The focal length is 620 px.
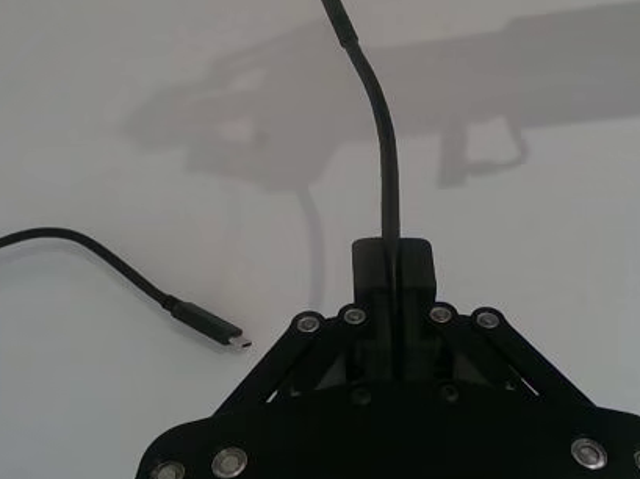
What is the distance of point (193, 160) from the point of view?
0.992 feet

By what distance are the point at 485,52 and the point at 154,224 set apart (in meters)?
0.177

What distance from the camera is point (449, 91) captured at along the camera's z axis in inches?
11.11

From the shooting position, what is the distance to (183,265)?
0.275 m

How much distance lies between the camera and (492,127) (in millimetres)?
268

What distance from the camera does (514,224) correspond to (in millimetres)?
245

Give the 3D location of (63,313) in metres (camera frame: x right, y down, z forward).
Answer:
(-0.113, 0.032, 0.283)

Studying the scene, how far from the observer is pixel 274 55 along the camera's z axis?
0.323m

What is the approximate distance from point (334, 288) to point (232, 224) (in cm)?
5.8

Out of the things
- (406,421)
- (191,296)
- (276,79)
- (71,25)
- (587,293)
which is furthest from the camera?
(71,25)

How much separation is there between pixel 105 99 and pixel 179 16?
2.70 inches

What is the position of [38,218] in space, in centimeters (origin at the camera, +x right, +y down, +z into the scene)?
(-13.8, -1.1, 31.3)

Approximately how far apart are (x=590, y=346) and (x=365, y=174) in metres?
0.117

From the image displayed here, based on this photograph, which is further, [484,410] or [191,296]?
[191,296]

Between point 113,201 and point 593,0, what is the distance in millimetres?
254

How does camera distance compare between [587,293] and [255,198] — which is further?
[255,198]

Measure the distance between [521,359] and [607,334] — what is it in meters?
0.103

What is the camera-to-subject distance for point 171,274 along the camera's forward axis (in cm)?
27.5

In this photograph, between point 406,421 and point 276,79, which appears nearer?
point 406,421

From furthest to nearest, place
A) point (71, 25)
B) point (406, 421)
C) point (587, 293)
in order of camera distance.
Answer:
point (71, 25), point (587, 293), point (406, 421)

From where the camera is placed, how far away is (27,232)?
308 mm

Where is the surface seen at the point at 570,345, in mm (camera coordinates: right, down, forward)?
(90, 38, 219)

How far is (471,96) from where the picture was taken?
27.8 cm
